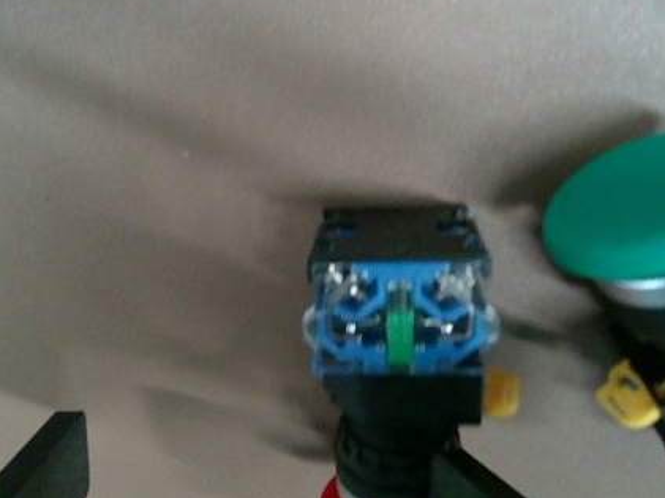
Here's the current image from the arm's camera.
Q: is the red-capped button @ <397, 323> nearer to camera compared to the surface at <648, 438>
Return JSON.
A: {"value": true}
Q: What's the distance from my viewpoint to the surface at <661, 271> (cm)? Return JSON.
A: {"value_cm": 10.3}
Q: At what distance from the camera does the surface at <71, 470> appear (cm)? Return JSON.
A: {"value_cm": 14.2}
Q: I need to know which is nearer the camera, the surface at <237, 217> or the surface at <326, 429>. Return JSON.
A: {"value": "surface at <237, 217>"}
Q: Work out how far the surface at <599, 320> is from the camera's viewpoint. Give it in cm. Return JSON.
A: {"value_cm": 14.3}
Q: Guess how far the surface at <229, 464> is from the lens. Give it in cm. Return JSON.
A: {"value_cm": 16.9}
